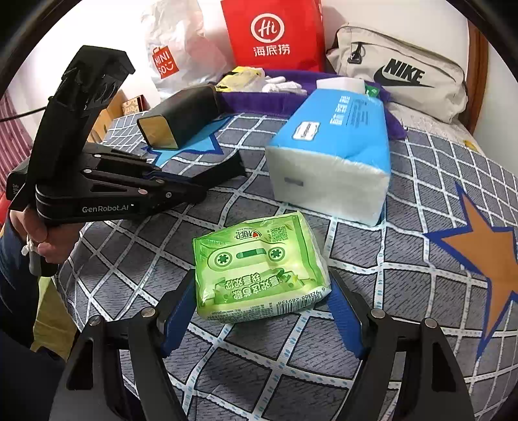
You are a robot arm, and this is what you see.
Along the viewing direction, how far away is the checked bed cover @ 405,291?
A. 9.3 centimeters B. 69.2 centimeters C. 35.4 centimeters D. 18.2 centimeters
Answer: A
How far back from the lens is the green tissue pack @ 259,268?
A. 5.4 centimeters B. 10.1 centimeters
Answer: B
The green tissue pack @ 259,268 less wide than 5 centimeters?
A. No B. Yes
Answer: A
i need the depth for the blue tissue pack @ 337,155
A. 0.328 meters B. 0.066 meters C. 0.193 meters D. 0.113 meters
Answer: D
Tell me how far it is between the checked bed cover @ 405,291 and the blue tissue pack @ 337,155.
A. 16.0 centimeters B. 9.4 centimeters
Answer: B
